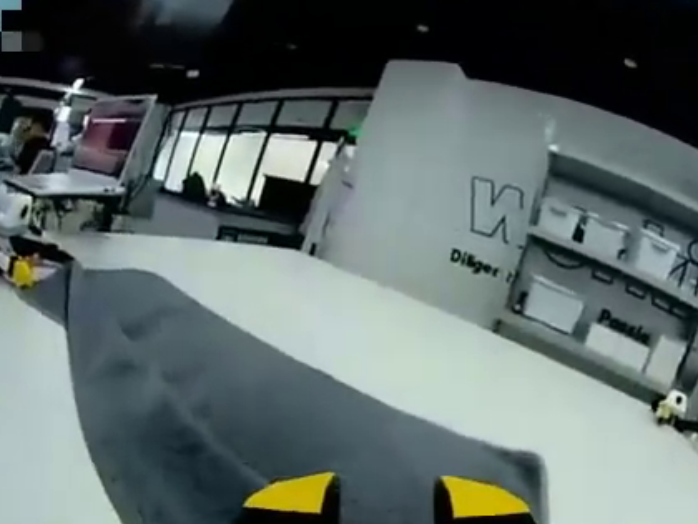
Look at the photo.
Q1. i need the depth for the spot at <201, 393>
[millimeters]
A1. about 291 millimeters

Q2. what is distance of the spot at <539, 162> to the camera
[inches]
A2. about 97.6 inches

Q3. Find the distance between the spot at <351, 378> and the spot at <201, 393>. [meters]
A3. about 0.204 meters

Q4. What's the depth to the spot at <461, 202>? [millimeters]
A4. about 2804 millimeters

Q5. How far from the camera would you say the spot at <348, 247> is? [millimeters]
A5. about 3182 millimeters

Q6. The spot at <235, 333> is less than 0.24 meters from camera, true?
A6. no

